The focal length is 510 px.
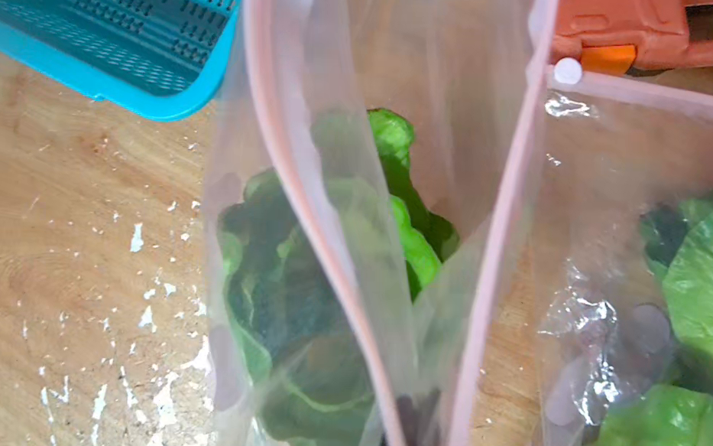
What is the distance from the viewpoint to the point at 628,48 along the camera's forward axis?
11.65 inches

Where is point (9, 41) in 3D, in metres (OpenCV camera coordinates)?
(-0.208, -0.105, 0.328)

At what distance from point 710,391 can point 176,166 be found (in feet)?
1.23

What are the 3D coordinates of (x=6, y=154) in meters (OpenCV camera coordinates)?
(-0.277, -0.057, 0.449)

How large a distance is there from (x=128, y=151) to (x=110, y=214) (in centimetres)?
4.7

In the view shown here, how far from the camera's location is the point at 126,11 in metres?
0.43

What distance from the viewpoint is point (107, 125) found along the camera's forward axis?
431 millimetres

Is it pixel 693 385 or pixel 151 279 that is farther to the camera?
pixel 151 279

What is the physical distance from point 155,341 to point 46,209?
0.439 feet

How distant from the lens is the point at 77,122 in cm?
43.7

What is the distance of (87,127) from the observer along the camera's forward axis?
43.4 cm

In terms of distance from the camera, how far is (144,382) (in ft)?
1.33

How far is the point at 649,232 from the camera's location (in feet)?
0.95

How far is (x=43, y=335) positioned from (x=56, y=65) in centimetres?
20.0

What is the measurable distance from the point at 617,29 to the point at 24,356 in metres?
0.47

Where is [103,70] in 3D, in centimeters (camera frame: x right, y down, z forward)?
(-14.5, -8.5, 30.9)

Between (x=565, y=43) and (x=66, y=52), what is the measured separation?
303 mm

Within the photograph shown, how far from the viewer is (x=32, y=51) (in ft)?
1.06

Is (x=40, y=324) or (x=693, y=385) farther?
(x=40, y=324)

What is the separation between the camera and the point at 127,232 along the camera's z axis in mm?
418
